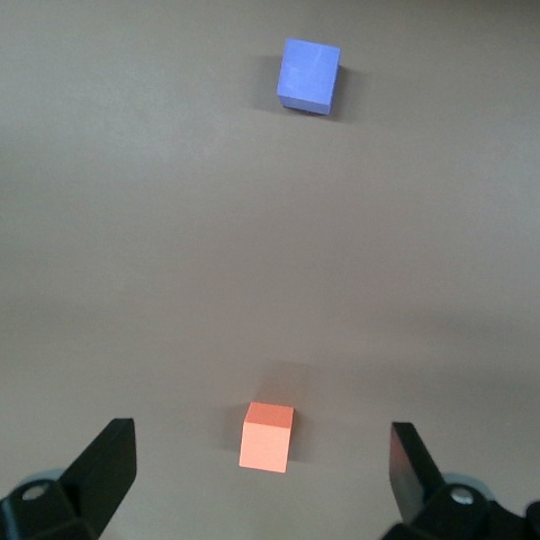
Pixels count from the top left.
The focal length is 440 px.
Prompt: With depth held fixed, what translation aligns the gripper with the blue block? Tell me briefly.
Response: 0.029 meters right and 0.241 meters up.

